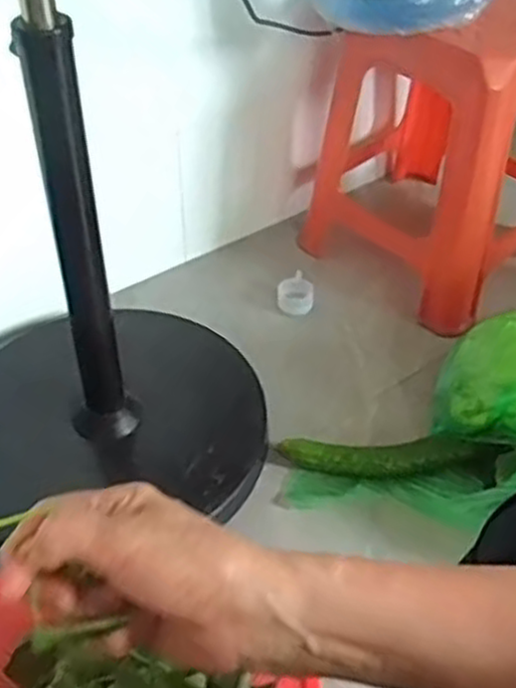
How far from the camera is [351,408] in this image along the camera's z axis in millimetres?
1075

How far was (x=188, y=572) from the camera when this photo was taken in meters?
0.351

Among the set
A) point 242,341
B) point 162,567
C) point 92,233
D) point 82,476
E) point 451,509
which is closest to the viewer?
point 162,567

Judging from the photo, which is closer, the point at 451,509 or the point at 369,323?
the point at 451,509

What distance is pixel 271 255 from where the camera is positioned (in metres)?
1.379

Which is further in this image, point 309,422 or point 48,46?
point 309,422

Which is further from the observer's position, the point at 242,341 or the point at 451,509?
the point at 242,341

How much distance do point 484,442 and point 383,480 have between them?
5.38 inches

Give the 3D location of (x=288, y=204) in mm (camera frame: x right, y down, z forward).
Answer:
(57, -254, 1376)

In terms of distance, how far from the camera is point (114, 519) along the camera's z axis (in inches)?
14.53

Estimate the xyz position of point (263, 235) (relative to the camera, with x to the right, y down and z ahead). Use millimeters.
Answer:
(12, -204, 1418)

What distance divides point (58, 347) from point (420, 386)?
1.669 feet

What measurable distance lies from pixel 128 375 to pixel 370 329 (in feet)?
1.231

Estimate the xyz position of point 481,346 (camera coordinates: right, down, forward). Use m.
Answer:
(0.295, 0.002, 1.008)

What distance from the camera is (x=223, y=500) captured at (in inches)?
36.82

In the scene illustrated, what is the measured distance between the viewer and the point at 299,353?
43.36 inches

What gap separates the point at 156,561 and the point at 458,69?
2.740 ft

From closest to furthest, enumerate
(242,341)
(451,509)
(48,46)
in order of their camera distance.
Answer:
(48,46)
(451,509)
(242,341)

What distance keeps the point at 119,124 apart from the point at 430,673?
0.919 metres

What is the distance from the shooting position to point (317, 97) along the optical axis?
121.2 cm

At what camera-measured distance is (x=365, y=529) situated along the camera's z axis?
0.945m

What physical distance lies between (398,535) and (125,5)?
2.470ft

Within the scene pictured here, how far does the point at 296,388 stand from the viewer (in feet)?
3.523
